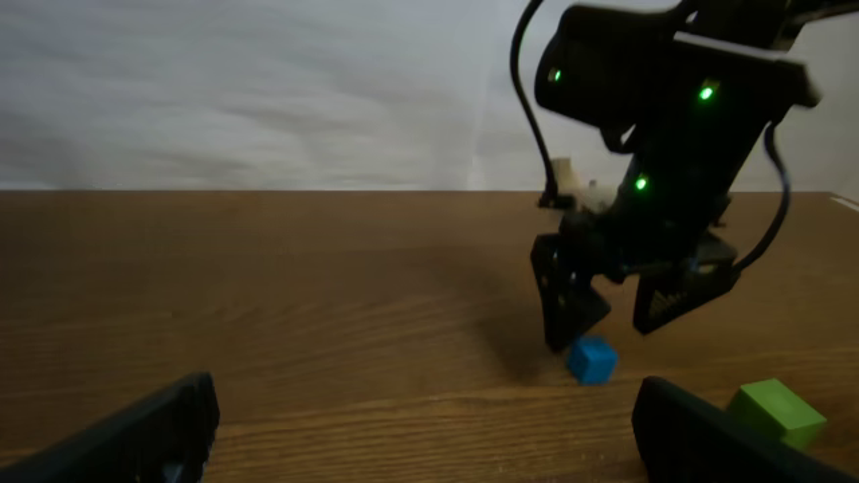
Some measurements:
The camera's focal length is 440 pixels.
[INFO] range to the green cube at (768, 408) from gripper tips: 17.1 cm
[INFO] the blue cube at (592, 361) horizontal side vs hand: right
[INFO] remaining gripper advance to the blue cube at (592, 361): 20.0 cm
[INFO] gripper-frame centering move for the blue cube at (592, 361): 12.3 cm right, 16.2 cm down
